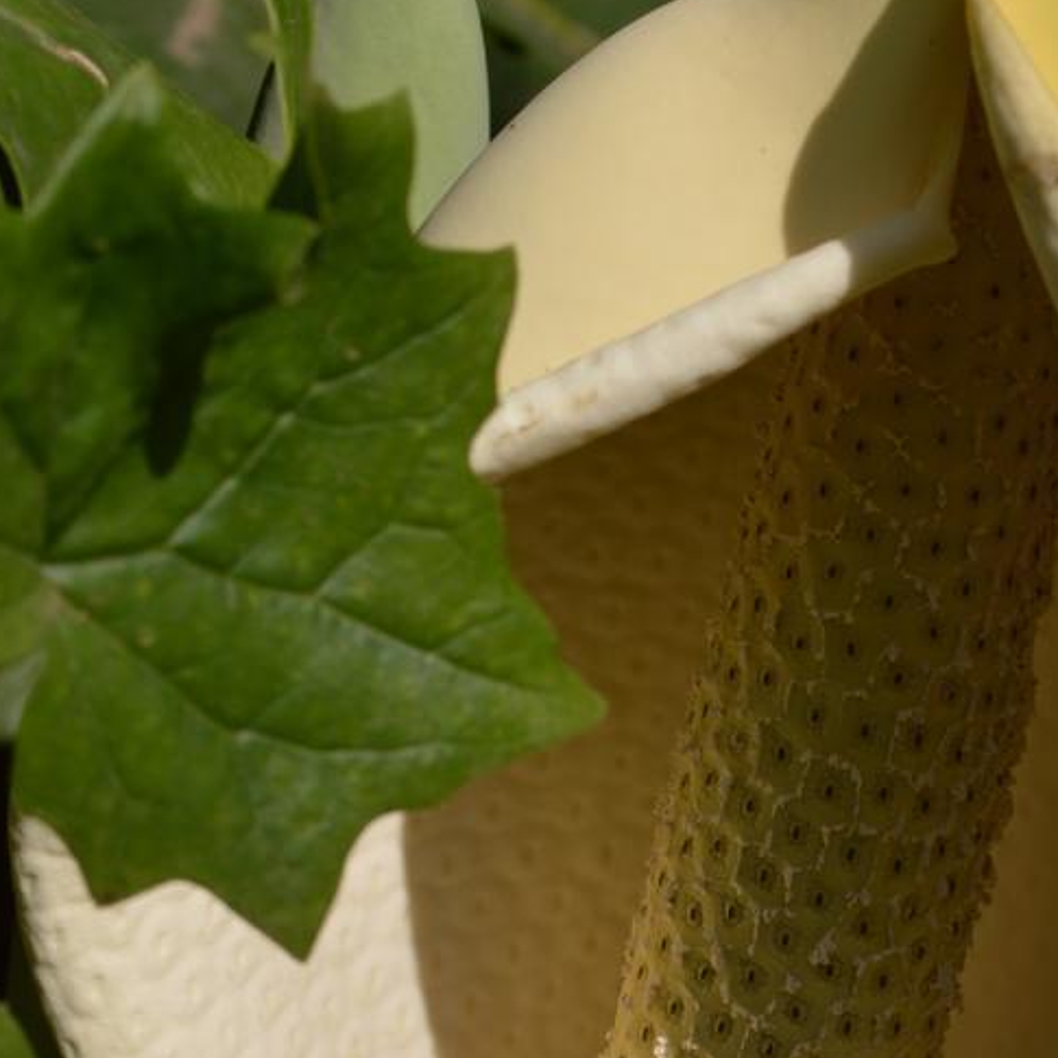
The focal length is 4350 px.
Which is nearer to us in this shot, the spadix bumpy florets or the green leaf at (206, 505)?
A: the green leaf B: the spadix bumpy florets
A
